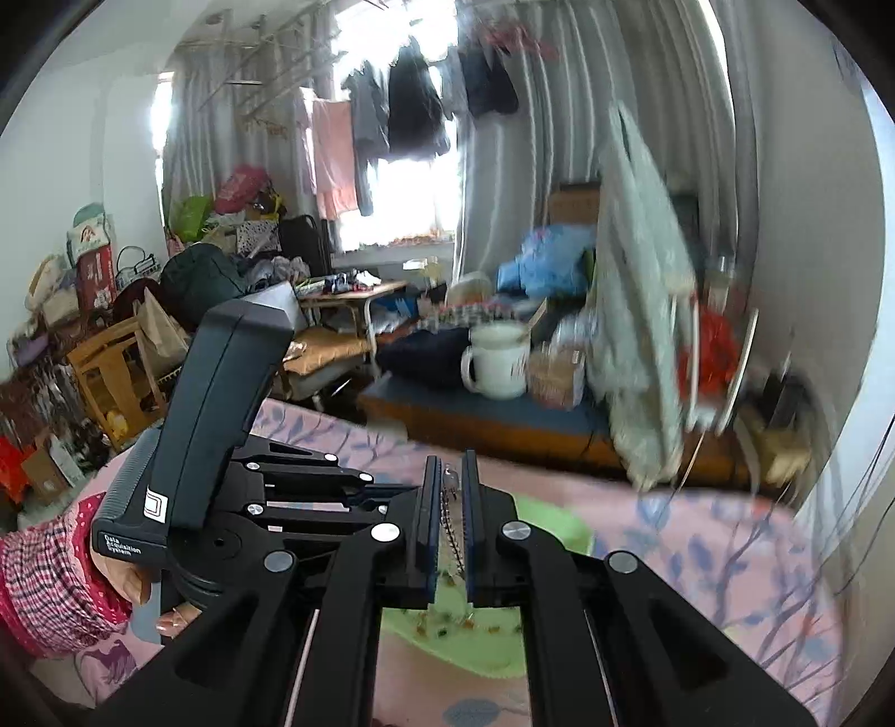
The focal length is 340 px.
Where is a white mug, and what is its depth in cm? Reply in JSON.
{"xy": [502, 344], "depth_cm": 45.9}
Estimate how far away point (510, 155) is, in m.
1.291
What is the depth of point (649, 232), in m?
0.273
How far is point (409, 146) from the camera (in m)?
1.315
